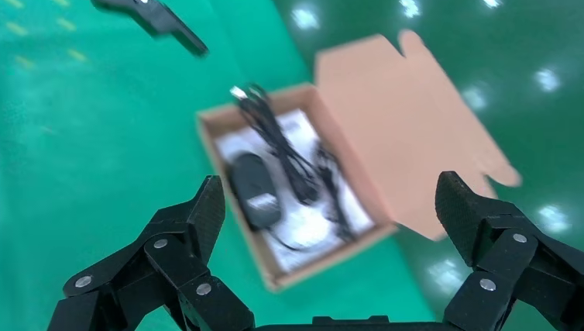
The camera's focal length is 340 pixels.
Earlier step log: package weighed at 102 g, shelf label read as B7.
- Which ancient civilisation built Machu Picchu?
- The Inca
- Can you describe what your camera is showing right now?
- An open cardboard box sits on a green surface with its lid folded out to one side. Inside it are bundled black cables and a black rounded device lying on something whitish. Two dark gripper fingers reach in from the bottom corners, and the area beyond the box on the right is a shiny darker green.
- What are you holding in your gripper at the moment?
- Nothing, it's empty
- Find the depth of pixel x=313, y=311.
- Approximately 42.3 cm
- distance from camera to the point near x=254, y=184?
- Approximately 45.5 cm
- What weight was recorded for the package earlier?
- 102 g
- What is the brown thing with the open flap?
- It's an open cardboard box.
